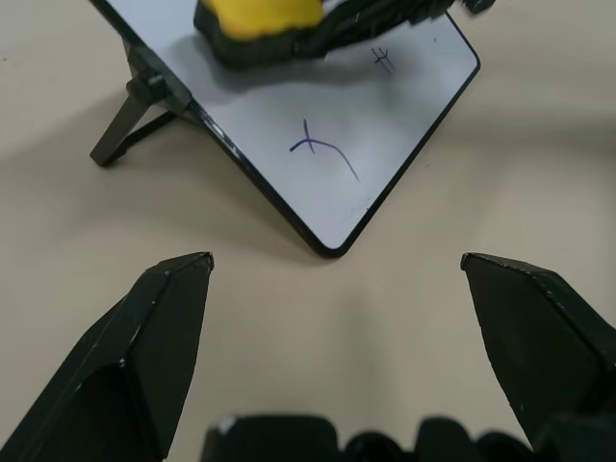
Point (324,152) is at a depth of 19 cm.
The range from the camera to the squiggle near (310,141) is 19 cm.
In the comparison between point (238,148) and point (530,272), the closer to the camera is point (530,272).
